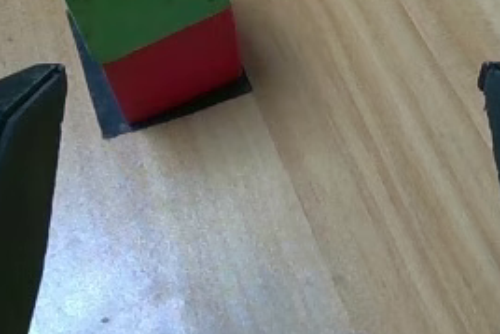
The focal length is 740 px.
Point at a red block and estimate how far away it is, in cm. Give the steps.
Pixel: (189, 62)
Edge pixels: (116, 96), (235, 42)
Span in the image = sqrt((235 - 116)**2 + (96 - 42)**2) = 131 px
Physical span ~ 3.8 cm
Depth = focal length * physical span / span in the image = 740 * 3.8 / 131 = 21.5 cm
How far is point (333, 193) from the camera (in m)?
0.208
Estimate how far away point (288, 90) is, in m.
0.228
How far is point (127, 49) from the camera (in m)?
0.195
